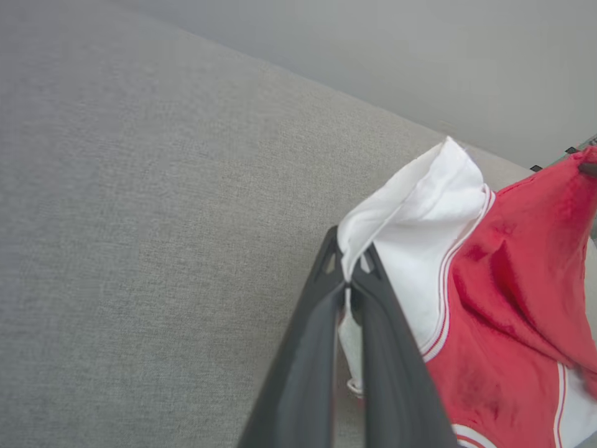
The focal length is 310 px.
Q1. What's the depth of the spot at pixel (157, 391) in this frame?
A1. 20.3 centimetres

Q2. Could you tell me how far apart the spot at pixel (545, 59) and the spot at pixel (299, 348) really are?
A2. 77.4 centimetres

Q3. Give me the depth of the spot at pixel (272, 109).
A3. 35.4 centimetres

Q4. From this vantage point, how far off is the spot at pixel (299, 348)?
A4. 6.3 centimetres

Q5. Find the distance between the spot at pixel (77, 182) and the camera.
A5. 24.0 centimetres

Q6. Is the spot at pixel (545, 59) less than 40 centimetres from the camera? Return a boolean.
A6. False

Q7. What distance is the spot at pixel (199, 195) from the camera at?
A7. 26.8 centimetres

